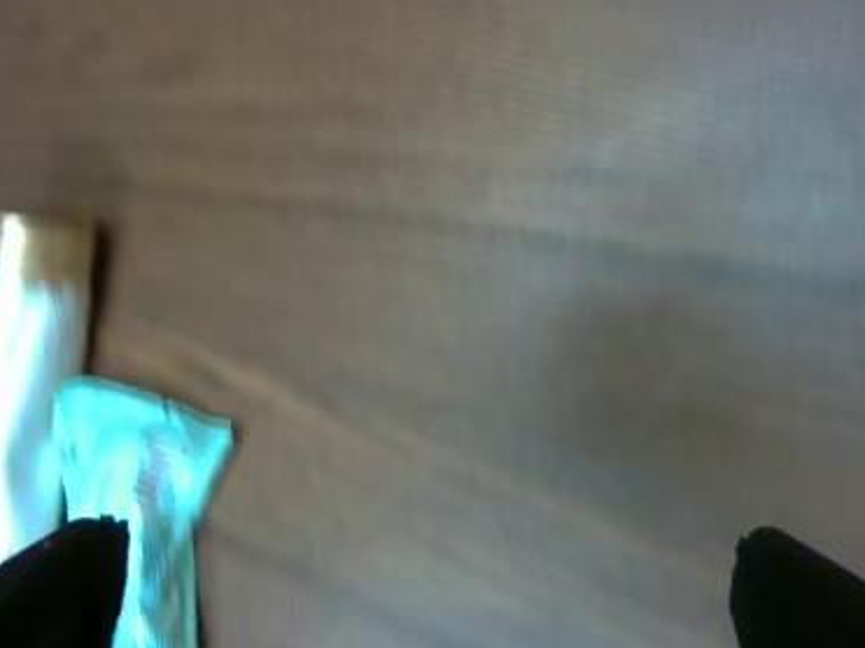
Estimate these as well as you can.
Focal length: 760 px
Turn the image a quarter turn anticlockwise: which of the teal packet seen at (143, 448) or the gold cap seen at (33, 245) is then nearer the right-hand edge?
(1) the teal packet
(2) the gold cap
(1) the teal packet
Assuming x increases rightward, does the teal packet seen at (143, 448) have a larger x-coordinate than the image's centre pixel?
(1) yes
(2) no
(2) no
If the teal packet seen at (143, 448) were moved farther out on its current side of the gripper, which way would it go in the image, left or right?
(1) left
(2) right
(1) left
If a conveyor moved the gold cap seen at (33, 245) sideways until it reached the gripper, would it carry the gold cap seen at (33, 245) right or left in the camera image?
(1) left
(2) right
(2) right
